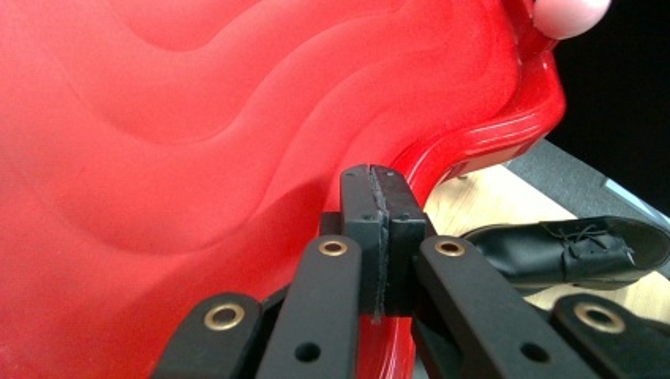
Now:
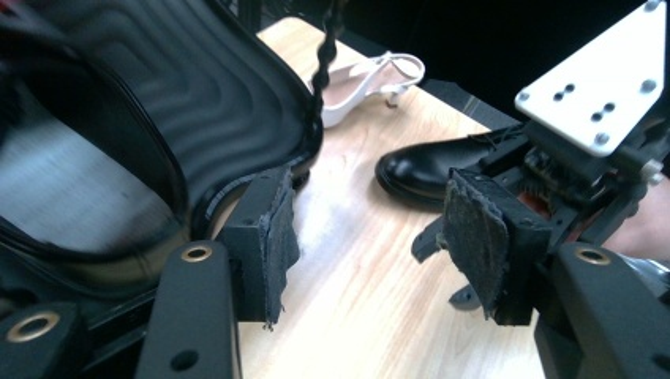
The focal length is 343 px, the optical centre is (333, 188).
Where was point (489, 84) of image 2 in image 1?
hidden
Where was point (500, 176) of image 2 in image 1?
hidden
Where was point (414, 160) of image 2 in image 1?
[487, 249]
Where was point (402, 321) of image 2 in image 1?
out of view
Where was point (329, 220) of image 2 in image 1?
hidden
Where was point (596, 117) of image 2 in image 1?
out of view
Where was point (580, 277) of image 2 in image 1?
on the gripper
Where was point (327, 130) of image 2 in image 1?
hidden
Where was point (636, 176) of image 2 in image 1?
out of view
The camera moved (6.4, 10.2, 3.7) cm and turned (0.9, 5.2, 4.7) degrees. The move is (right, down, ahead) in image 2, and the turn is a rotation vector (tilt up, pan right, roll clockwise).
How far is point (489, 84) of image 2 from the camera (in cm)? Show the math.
Same point in image 1: hidden, so can't triangulate
Depth ≈ 124.6 cm
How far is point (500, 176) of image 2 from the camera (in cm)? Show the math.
Same point in image 1: hidden, so can't triangulate
Depth ≈ 23.1 cm
